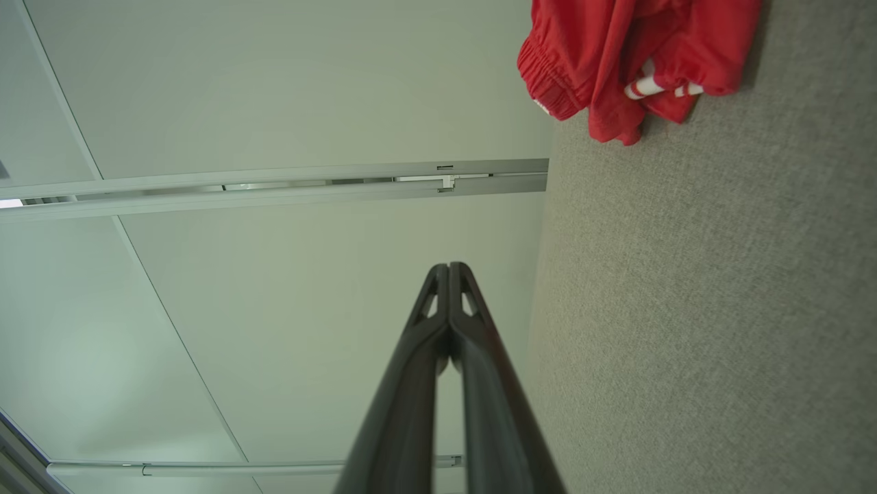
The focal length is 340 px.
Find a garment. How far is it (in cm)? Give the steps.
Position in the image: (665, 45)
Edges: (520, 72), (740, 72)
Apparent size = 740 - 520 = 220 px
Actual size ~ 9.6 cm
Depth = focal length * actual size / apparent size = 340 * 9.6 / 220 = 14.8 cm
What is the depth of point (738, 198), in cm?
13.4
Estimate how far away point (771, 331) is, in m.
0.12
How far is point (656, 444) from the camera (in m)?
0.19
